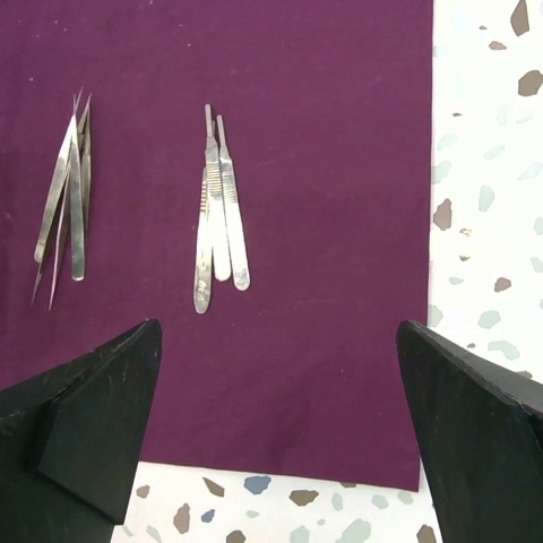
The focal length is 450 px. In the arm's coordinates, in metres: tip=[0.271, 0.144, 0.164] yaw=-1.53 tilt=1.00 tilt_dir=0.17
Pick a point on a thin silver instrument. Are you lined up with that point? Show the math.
Thin silver instrument: pixel (234, 229)
Going straight down, the gripper lands at: (323, 329)
Error right in the picture ≈ -0.060 m
Error up in the picture ≈ 0.069 m
Picture right, in the arm's axes = (cos(yaw), sin(yaw)) = (cos(-1.53), sin(-1.53)) = (0.041, -0.999)
Picture up, in the arm's axes = (-sin(yaw), cos(yaw)) = (0.999, 0.041)
Move = error right × picture right + error up × picture up = -0.060 × (0.041, -0.999) + 0.069 × (0.999, 0.041) = (0.066, 0.063) m
New position = tip + move = (0.271, 0.144) + (0.066, 0.063) = (0.337, 0.207) m
Distance to move = √(0.066² + 0.063²) = 0.091 m
Lined up (within 0.02 m)? 0.091 ≥ 0.02, so no
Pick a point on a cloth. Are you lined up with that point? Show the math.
Cloth: pixel (279, 384)
Going straight down, the gripper lands at: (323, 329)
Error right in the picture ≈ -0.029 m
Error up in the picture ≈ -0.036 m
Picture right, in the arm's axes = (cos(yaw), sin(yaw)) = (cos(-1.53), sin(-1.53)) = (0.041, -0.999)
Picture up, in the arm's axes = (-sin(yaw), cos(yaw)) = (0.999, 0.041)
Move = error right × picture right + error up × picture up = -0.029 × (0.041, -0.999) + (-0.036) × (0.999, 0.041) = (-0.037, 0.027) m
New position = tip + move = (0.271, 0.144) + (-0.037, 0.027) = (0.234, 0.171) m
Distance to move = √((-0.037)² + 0.027²) = 0.046 m
Lined up (within 0.02 m)? 0.046 ≥ 0.02, so no
